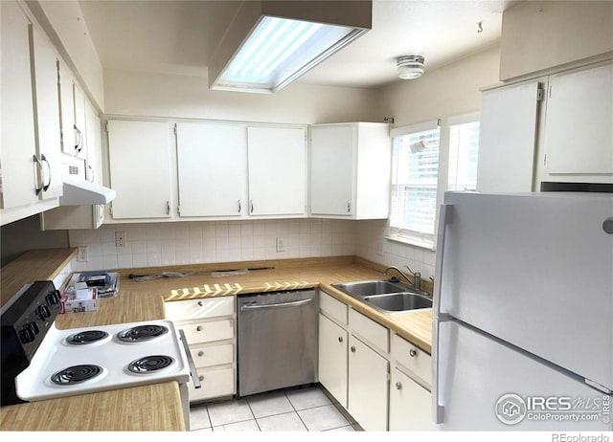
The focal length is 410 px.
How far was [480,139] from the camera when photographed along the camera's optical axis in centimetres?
196

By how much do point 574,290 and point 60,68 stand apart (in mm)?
1964

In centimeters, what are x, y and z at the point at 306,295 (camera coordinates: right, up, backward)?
(0, -58, -317)

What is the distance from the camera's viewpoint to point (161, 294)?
281 centimetres

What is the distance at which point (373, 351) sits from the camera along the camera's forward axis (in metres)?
2.50

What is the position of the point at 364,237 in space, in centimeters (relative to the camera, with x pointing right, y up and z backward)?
(54, -16, -377)

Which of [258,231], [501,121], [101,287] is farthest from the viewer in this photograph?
[258,231]

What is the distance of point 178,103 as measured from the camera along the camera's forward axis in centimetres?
309

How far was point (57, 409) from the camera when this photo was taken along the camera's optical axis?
4.41ft

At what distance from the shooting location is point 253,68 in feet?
7.05

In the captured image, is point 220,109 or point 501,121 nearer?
point 501,121

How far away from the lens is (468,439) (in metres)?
1.30

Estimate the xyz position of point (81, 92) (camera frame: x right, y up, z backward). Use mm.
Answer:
(-1200, 688, -2172)

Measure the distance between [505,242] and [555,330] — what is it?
0.30 meters

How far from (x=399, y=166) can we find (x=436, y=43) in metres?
1.16

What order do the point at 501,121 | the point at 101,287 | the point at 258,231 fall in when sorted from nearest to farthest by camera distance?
the point at 501,121, the point at 101,287, the point at 258,231

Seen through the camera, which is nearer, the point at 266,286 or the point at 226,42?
the point at 226,42

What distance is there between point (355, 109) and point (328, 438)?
2961mm

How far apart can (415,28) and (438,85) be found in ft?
2.77

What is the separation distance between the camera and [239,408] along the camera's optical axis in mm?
3041

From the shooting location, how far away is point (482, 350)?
1.41 m

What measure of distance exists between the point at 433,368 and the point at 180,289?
1.93m

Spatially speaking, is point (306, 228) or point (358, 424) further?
point (306, 228)
